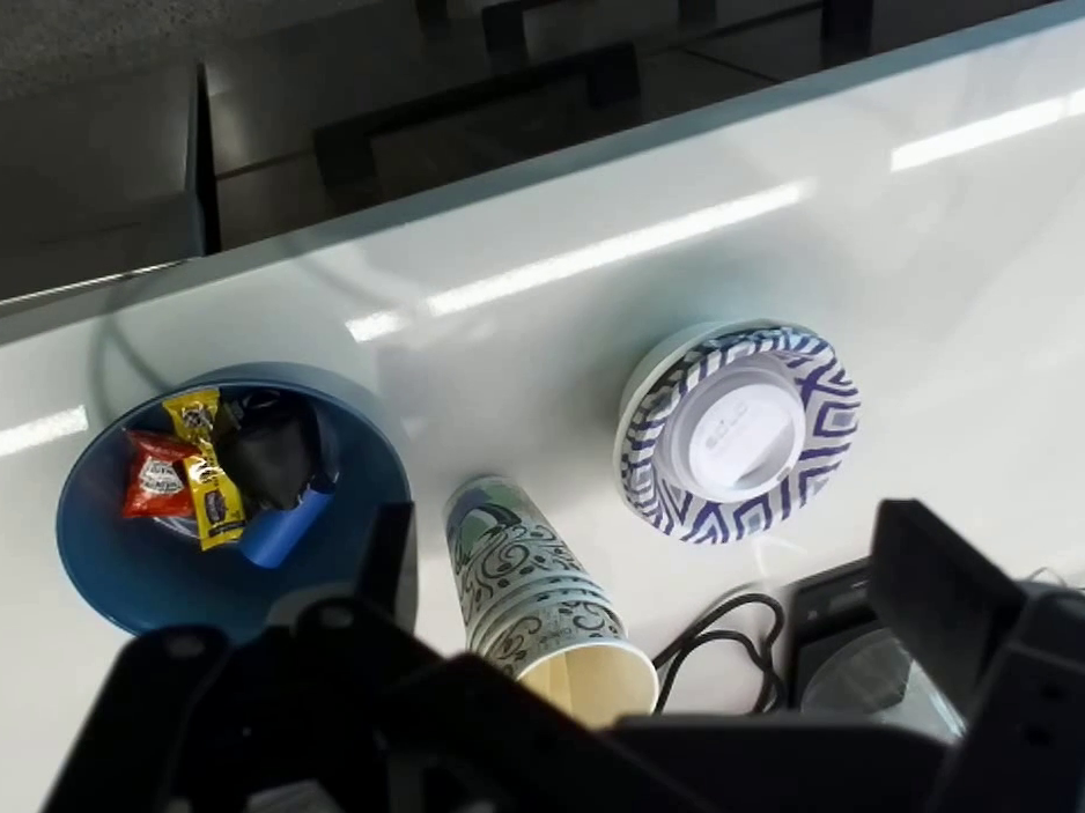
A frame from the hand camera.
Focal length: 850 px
Depth to the blue bowl at column 152, row 582, please.
Roughly 474 millimeters from the viewpoint.
Please work out how wide the white lid is.
Somewhere near 90 millimeters.
